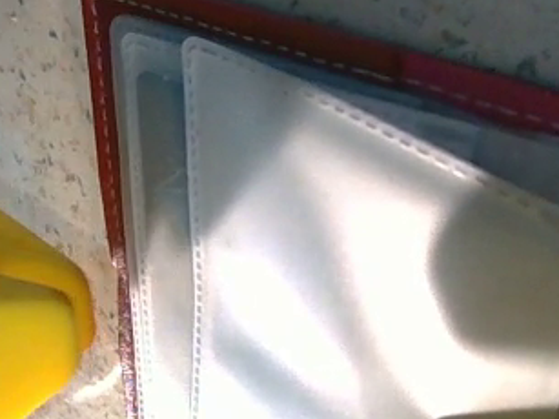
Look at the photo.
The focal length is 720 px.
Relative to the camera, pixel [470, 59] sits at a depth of 2.9 inches.
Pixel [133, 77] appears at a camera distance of 4.3 inches.
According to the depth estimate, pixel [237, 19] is 3.8 inches from the camera.
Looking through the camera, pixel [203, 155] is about 4.1 inches away.
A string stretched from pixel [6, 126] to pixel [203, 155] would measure 3.2 inches.
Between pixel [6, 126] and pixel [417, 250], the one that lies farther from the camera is pixel [6, 126].
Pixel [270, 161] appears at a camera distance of 3.7 inches.
